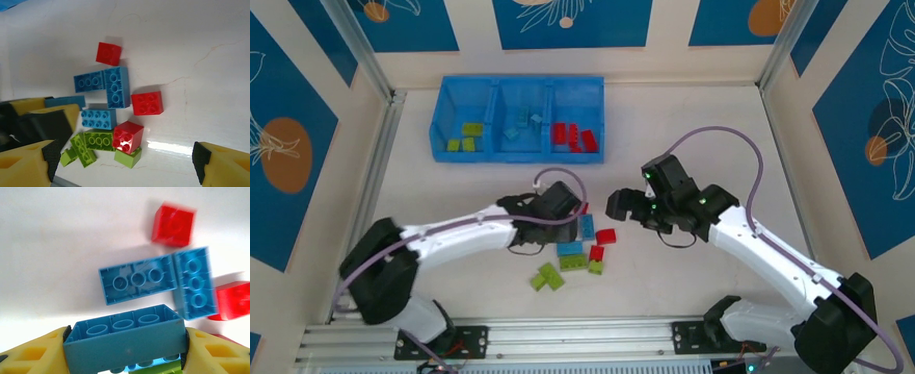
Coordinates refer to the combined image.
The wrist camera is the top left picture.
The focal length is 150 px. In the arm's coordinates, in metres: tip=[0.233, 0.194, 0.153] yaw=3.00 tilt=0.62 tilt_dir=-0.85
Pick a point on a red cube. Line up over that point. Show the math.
Red cube: at (108, 53)
Where the gripper would land: (174, 110)
Gap right in the picture ≈ -0.096 m
Gap up in the picture ≈ 0.084 m
Picture right, in the arm's axes = (cos(yaw), sin(yaw)) = (cos(3.00), sin(3.00)) = (-0.990, 0.141)
Picture up, in the arm's axes = (-sin(yaw), cos(yaw)) = (-0.141, -0.990)
Move = gap right × picture right + gap up × picture up = -0.096 × (-0.990, 0.141) + 0.084 × (-0.141, -0.990) = (0.083, -0.097) m
Goal = tip + move = (0.233, 0.194) + (0.083, -0.097) = (0.316, 0.097) m
Length of the move = √(0.083² + (-0.097)²) = 0.128 m
Lined up before moving (within 0.02 m)? 0.128 ≥ 0.02, so no
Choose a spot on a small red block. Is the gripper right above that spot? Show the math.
Small red block: at (127, 136)
Where the gripper would land: (174, 110)
Gap right in the picture ≈ -0.054 m
Gap up in the picture ≈ -0.034 m
Picture right, in the arm's axes = (cos(yaw), sin(yaw)) = (cos(3.00), sin(3.00)) = (-0.990, 0.141)
Picture up, in the arm's axes = (-sin(yaw), cos(yaw)) = (-0.141, -0.990)
Move = gap right × picture right + gap up × picture up = -0.054 × (-0.990, 0.141) + (-0.034) × (-0.141, -0.990) = (0.058, 0.026) m
Goal = tip + move = (0.233, 0.194) + (0.058, 0.026) = (0.291, 0.220) m
Length of the move = √(0.058² + 0.026²) = 0.064 m
Lined up (within 0.02 m)? 0.064 ≥ 0.02, so no
